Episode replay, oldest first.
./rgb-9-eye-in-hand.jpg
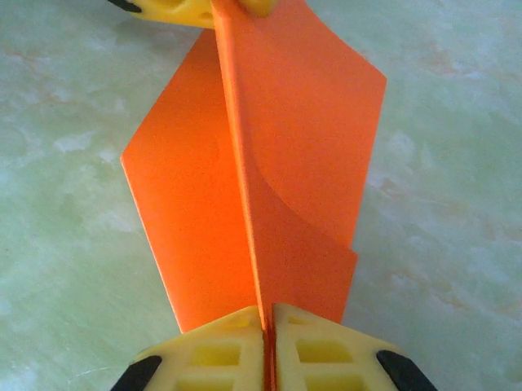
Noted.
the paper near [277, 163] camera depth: 5.2 in
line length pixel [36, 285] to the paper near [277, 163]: 3.8 in
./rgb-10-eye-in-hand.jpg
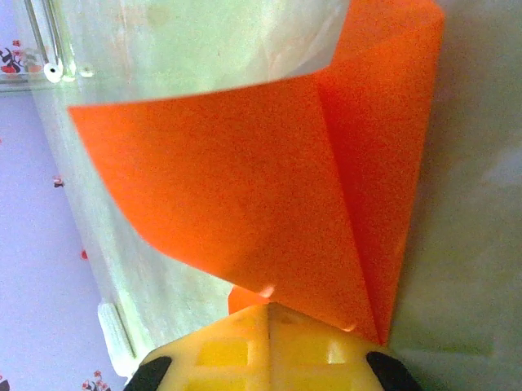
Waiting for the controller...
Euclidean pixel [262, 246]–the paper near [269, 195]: 0.6 in
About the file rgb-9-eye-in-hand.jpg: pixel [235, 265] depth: 4.7 in
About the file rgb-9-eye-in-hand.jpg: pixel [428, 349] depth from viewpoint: 4.6 in
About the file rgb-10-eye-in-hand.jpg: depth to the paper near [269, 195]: 2.7 in
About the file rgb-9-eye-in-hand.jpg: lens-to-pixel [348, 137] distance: 5.8 in
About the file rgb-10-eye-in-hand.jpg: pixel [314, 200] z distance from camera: 2.5 in
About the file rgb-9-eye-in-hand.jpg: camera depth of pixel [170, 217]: 4.8 in
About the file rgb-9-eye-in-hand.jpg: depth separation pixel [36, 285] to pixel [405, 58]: 2.9 in
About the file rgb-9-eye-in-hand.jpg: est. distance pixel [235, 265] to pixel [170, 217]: 1.2 in
